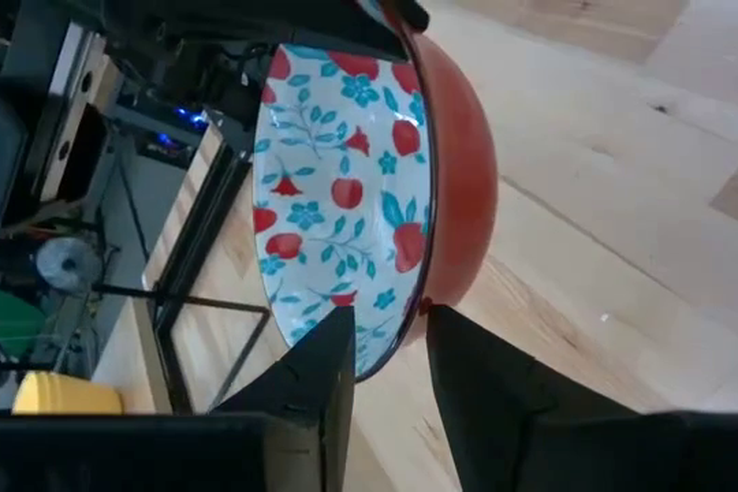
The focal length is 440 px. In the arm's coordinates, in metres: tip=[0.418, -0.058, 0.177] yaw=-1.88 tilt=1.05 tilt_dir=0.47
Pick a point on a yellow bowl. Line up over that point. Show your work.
Yellow bowl: pixel (52, 394)
Spot straight below the gripper: (660, 360)
Offset right in the picture ≈ -0.305 m
Offset up in the picture ≈ -0.015 m
Picture right, in the arm's axes = (cos(yaw), sin(yaw)) = (cos(-1.88), sin(-1.88)) = (-0.304, -0.953)
Picture up, in the arm's axes = (-sin(yaw), cos(yaw)) = (0.953, -0.304)
Move = offset right * picture right + offset up * picture up = -0.305 * (-0.304, -0.953) + (-0.015) * (0.953, -0.304) = (0.078, 0.295) m
Goal = tip + move = (0.418, -0.058) + (0.078, 0.295) = (0.496, 0.237) m
Length of the move = sqrt(0.078^2 + 0.295^2) = 0.305 m
Lined up before the move (within 0.02 m)? 0.305 >= 0.02, so no
